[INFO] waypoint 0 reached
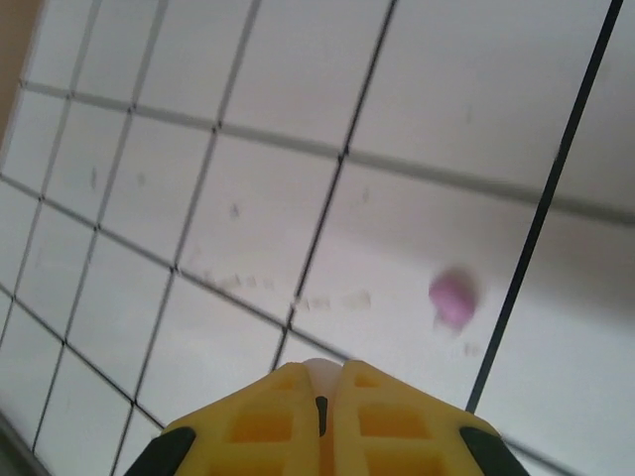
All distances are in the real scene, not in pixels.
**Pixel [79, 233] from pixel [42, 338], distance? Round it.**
About 10 centimetres.

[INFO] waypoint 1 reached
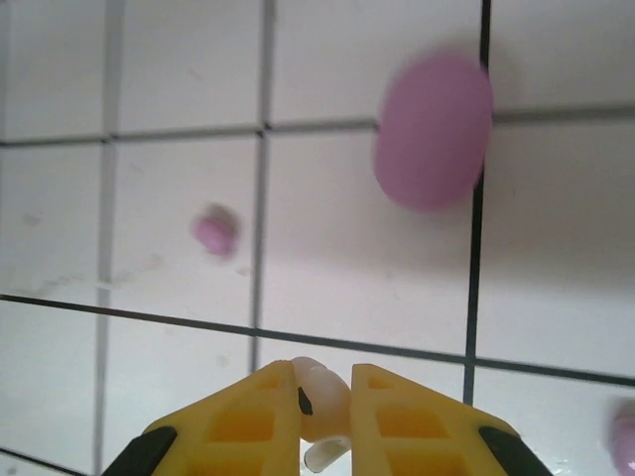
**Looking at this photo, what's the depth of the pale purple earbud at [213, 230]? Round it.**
19 centimetres.

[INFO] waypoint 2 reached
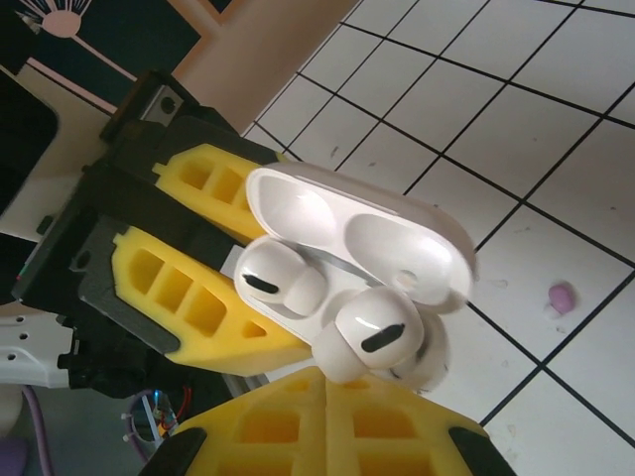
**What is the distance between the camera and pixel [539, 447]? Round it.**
I'd say 27 centimetres.

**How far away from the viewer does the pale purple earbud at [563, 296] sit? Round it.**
Somewhere near 30 centimetres.

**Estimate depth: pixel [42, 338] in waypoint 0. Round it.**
I'd say 34 centimetres.

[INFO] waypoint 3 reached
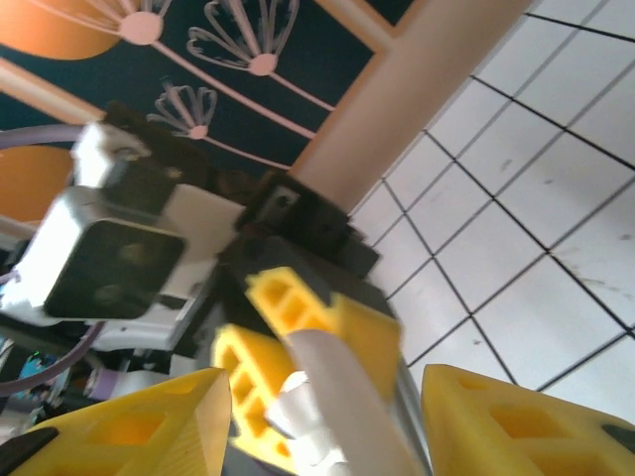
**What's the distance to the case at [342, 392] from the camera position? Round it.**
The depth is 9 centimetres.

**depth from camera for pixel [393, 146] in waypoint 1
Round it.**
Approximately 15 centimetres.

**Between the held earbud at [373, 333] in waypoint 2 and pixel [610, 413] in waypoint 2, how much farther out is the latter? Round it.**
It's 19 centimetres farther away.

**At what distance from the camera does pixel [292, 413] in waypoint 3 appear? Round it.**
About 11 centimetres from the camera.

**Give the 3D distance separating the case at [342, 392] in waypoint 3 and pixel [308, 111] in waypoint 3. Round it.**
Close to 60 centimetres.

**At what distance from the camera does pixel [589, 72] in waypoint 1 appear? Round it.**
Its depth is about 15 centimetres.

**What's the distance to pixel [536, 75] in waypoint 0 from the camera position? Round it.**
Approximately 17 centimetres.

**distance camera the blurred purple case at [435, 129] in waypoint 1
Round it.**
The camera is 14 centimetres from the blurred purple case at [435, 129] in waypoint 1.

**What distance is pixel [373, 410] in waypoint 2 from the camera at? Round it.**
About 7 centimetres.

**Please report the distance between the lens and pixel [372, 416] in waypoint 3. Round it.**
The depth is 9 centimetres.

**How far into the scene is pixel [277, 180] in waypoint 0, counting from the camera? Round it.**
It's 23 centimetres away.

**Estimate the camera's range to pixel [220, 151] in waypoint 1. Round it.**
It's about 20 centimetres away.

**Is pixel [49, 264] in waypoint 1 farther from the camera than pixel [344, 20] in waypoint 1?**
yes

